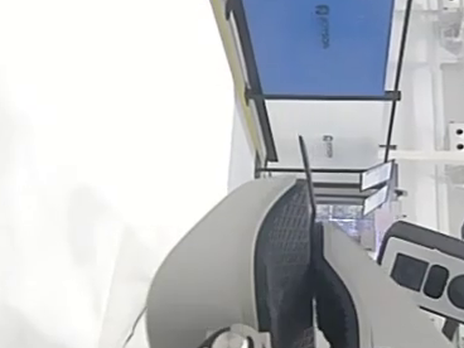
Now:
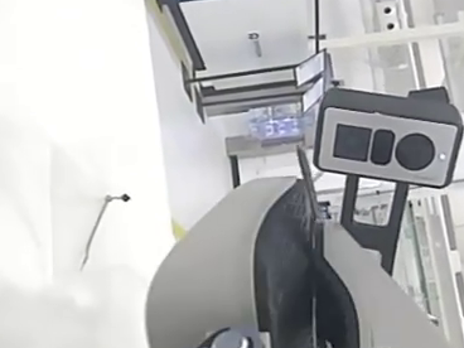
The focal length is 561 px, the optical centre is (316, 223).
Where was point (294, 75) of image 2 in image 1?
[360, 178]
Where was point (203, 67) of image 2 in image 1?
[275, 159]
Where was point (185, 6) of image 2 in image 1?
[270, 103]
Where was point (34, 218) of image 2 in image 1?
[102, 284]
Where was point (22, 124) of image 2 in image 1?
[111, 198]
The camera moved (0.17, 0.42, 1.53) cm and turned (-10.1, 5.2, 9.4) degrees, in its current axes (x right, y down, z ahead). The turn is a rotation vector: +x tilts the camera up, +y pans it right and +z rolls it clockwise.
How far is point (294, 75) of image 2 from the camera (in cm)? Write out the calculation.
In image 1: (360, 178)
Lens distortion: small
With the camera's turn undone = (360, 178) rotated by (10.1, -5.2, -9.4) degrees = (293, 74)
Parallax in x = 293 − 294 = -1 px, too small to triangulate
Depth ≈ 421.8 cm
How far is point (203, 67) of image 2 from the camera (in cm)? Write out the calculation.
In image 1: (275, 159)
Lens distortion: small
With the camera's turn undone = (275, 159) rotated by (10.1, -5.2, -9.4) degrees = (202, 67)
Parallax in x = 202 − 203 = -1 px, too small to triangulate
Depth ≈ 428.2 cm
